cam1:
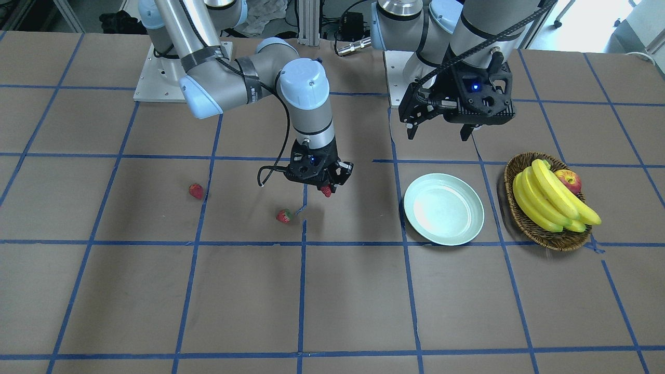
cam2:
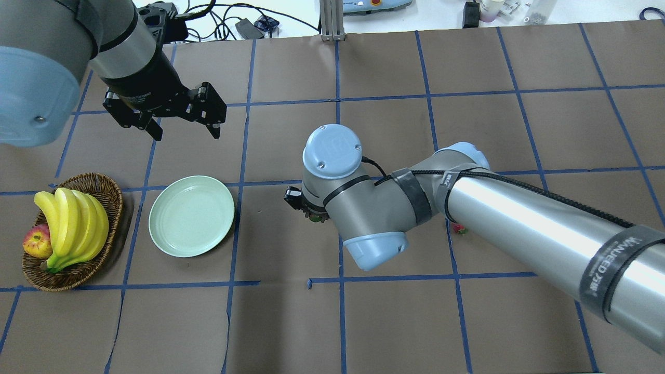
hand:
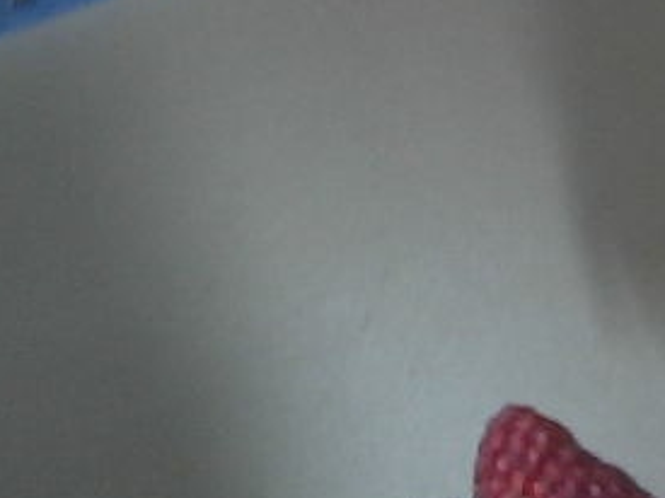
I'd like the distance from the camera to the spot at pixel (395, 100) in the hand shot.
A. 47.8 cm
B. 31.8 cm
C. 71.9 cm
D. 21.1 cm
D
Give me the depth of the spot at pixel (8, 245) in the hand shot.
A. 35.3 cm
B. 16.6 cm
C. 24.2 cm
C
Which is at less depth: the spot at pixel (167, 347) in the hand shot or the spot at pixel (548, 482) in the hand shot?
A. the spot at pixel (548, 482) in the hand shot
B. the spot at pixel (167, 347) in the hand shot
A
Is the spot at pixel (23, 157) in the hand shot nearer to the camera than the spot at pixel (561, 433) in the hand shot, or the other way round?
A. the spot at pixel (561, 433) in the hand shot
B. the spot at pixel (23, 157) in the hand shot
A
